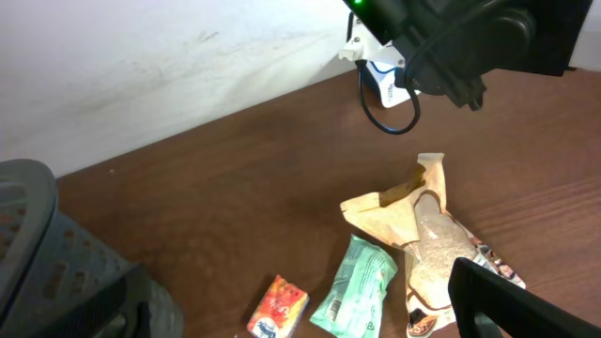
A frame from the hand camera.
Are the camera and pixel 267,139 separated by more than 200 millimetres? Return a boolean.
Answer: true
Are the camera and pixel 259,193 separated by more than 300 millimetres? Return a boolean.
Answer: true
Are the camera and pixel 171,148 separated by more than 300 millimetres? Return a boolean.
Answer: true
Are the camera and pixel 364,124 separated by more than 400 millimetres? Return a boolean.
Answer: true
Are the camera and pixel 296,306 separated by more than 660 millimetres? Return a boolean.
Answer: false
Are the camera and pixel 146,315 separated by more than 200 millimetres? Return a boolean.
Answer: false
